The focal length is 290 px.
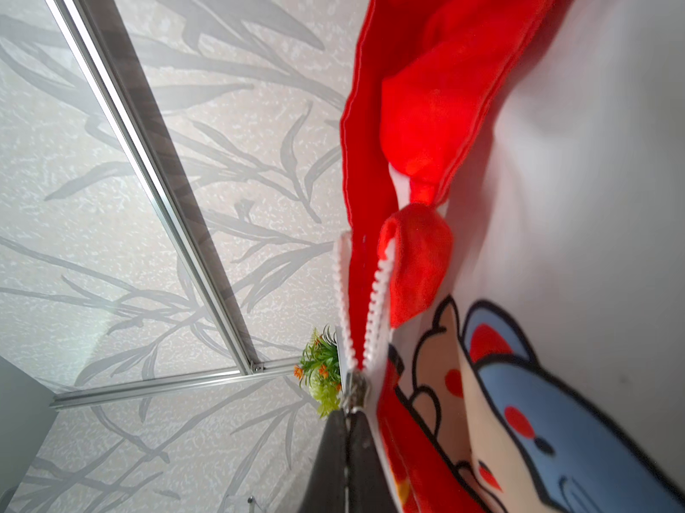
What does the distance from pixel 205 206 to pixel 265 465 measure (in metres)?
0.594

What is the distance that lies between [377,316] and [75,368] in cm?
102.2

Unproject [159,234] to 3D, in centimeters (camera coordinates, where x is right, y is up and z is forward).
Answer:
(-35.7, 4.1, 56.5)

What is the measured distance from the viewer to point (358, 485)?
2.46 inches

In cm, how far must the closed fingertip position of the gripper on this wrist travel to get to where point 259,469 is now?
77.2

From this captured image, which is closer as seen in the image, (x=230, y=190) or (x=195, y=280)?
(x=230, y=190)

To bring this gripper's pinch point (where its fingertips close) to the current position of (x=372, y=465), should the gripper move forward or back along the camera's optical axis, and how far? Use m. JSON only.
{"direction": "back", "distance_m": 0.026}

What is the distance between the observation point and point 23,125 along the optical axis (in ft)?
1.406

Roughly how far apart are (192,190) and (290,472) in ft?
2.097

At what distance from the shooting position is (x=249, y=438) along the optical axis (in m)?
0.749

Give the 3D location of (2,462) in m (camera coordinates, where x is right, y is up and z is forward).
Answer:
(-0.805, -0.456, 0.679)

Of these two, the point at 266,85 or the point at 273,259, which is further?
the point at 273,259

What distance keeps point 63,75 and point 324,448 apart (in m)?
0.571

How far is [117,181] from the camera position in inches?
19.46

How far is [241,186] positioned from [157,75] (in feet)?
0.605

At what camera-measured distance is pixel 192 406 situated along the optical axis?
0.814 m

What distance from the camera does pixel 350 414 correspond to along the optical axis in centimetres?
8.7

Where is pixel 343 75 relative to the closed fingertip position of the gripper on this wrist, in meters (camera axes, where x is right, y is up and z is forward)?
(0.003, 0.305, 0.342)

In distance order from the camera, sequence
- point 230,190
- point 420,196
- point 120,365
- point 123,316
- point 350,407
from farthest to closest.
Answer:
point 120,365
point 123,316
point 230,190
point 420,196
point 350,407

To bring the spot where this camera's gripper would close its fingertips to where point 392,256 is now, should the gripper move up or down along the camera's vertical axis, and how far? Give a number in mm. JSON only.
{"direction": "up", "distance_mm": 51}

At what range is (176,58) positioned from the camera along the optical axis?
40.3cm

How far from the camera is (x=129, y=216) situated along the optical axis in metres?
0.534

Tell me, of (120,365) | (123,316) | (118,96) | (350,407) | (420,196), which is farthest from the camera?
(120,365)

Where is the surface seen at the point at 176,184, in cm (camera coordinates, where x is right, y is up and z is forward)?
(-29.1, 11.8, 50.9)

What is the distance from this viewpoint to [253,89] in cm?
43.6

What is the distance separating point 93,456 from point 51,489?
0.297 ft
